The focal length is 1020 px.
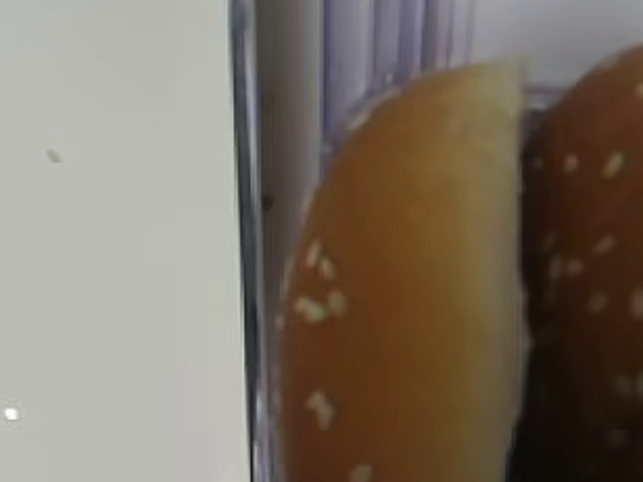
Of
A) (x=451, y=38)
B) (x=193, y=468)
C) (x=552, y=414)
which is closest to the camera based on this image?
(x=552, y=414)

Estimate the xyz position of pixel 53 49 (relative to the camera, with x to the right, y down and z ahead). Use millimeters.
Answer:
(-46, -33, 181)

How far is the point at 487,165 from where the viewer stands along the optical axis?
0.306 feet

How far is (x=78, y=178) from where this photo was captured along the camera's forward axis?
192 millimetres

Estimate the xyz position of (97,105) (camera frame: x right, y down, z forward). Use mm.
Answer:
(-39, -24, 184)

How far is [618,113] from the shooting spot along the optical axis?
10.8cm

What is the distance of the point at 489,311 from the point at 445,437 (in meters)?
0.011

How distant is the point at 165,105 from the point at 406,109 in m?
0.089

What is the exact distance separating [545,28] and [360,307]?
0.271ft

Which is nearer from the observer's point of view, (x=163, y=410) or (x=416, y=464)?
(x=416, y=464)

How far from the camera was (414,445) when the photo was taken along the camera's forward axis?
0.277 feet

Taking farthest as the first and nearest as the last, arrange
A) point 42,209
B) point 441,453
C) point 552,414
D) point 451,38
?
point 42,209 → point 451,38 → point 552,414 → point 441,453

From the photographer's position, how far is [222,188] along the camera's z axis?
7.25 inches

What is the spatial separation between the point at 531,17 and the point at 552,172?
49 millimetres

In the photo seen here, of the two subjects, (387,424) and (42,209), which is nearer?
(387,424)

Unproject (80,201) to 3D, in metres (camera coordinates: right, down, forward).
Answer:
(-0.045, -0.007, 0.195)

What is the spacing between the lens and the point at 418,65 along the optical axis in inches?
6.40

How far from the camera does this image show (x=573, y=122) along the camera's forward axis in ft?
0.381

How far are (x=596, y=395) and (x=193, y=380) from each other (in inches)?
4.81

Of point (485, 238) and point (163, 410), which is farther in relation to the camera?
point (163, 410)

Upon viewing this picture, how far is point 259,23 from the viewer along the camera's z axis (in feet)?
0.550

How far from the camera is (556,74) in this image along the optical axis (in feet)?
0.515

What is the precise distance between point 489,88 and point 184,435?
5.33 inches
